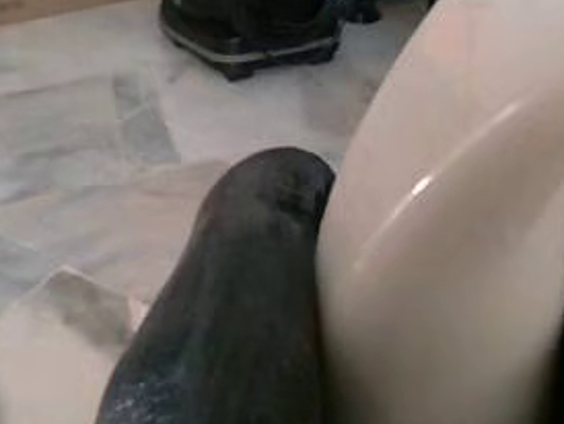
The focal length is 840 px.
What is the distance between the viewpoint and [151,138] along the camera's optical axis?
1366 mm

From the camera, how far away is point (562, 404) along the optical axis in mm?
68

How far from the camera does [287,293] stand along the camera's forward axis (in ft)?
0.21

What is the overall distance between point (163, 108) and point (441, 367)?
1.40 m

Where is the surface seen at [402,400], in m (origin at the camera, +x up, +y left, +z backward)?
(-0.015, -0.010, -0.067)

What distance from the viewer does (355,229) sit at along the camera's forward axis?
6.3cm

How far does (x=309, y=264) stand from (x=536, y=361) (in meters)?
0.02

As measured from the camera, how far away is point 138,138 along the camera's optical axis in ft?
4.48

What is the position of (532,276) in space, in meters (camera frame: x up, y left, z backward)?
(-0.005, -0.018, -0.061)

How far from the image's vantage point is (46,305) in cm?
108.7

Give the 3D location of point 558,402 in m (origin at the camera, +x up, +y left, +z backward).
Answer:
(-0.016, -0.023, -0.069)

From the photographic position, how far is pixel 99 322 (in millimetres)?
1069

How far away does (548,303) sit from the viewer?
0.06 meters

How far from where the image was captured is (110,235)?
46.81 inches
